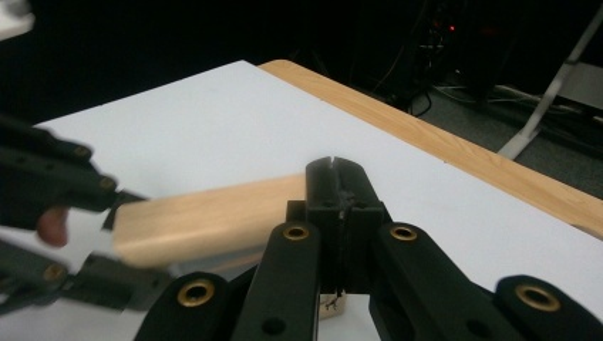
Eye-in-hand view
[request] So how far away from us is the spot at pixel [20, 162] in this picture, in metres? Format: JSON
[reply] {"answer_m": 0.135}
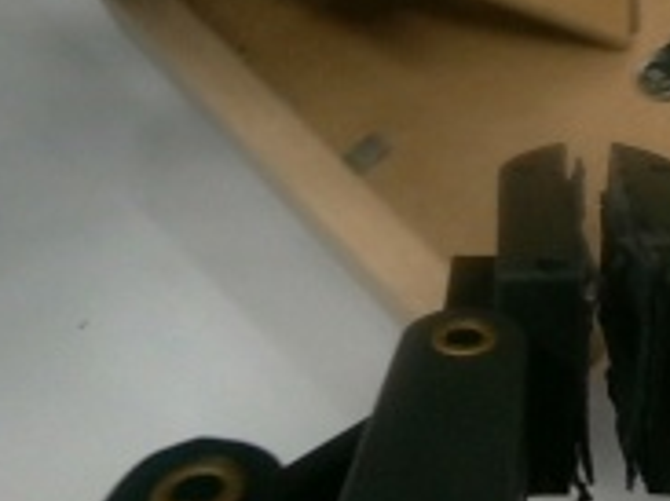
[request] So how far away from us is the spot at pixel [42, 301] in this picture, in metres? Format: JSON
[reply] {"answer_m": 0.167}
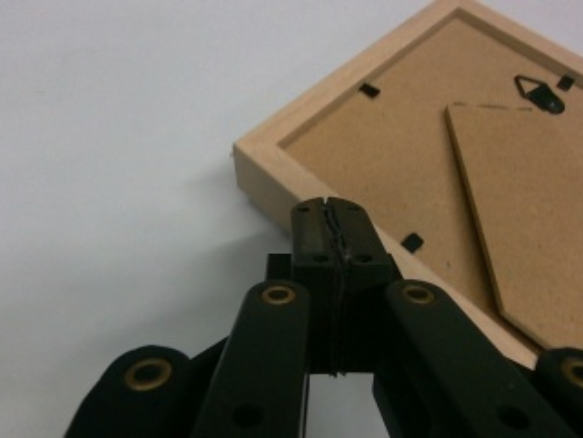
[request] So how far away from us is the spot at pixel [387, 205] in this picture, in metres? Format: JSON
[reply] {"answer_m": 0.123}
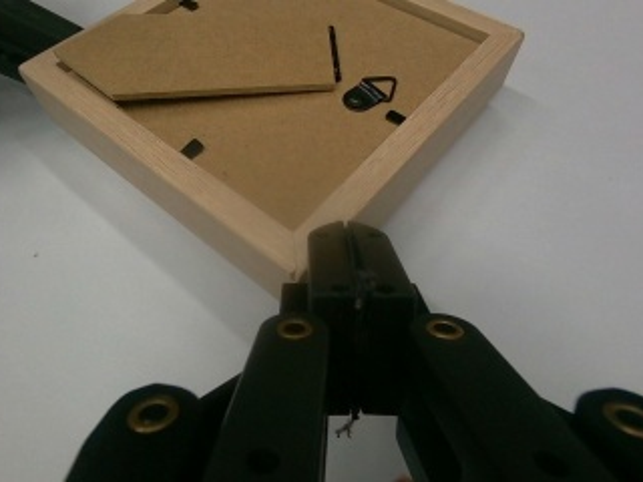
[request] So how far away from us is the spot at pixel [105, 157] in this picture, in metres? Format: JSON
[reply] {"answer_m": 0.144}
